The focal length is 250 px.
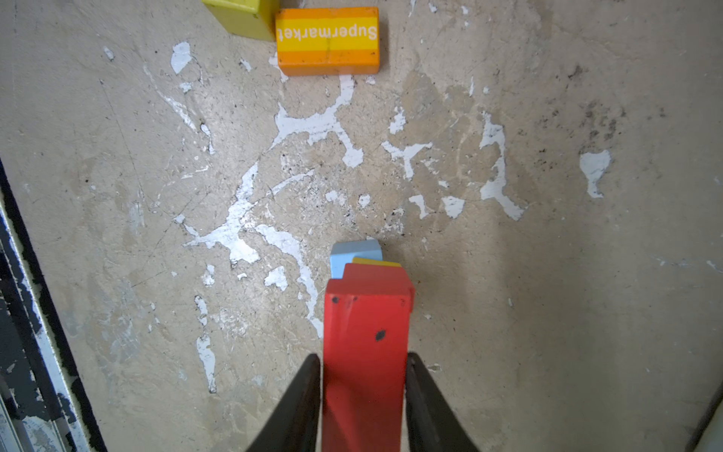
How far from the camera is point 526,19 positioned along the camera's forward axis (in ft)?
0.517

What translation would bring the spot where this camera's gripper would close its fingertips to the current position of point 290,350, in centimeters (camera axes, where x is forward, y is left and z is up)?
(8.8, 5.0, -3.5)

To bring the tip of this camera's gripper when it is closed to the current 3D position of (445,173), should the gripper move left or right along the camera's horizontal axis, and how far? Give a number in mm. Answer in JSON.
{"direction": "right", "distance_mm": 57}

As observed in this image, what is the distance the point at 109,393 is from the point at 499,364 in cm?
28.6

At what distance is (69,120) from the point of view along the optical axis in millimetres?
158

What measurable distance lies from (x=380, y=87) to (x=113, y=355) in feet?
0.827

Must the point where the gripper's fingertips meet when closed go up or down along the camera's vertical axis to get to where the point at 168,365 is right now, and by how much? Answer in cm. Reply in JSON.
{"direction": "down", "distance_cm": 4.4}

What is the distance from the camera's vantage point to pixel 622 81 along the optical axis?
164mm

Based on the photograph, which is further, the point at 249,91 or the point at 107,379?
the point at 107,379

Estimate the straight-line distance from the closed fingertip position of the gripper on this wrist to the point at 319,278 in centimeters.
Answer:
8.7

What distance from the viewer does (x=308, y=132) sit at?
16.3cm

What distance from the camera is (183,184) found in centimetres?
16.5

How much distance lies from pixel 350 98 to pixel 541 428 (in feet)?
0.883

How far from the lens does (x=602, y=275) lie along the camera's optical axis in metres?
0.182

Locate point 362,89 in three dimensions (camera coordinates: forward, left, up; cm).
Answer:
(16.1, -0.1, 8.0)

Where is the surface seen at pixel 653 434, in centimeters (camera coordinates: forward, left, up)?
(20.1, -23.3, -15.7)

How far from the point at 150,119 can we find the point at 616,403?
1.257ft

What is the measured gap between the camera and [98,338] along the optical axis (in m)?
0.177

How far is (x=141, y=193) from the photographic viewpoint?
0.165 metres

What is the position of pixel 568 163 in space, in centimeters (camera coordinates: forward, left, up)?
(17.0, -13.9, 3.8)

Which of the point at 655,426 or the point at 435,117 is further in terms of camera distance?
the point at 655,426

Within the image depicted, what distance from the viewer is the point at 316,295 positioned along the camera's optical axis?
17.7cm

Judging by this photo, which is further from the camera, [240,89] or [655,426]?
[655,426]

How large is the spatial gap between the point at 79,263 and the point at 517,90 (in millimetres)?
307

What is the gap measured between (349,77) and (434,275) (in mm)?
135
